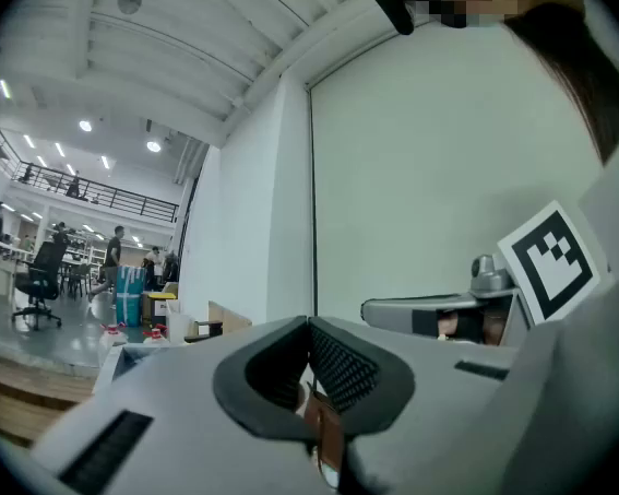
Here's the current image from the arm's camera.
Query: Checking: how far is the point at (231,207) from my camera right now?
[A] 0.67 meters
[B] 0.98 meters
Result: B
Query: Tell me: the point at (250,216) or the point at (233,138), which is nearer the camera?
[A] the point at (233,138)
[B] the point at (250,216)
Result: B
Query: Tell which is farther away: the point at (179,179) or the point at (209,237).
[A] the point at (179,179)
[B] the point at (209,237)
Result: A
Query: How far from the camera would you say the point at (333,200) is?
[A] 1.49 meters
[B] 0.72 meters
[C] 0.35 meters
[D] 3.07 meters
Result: B
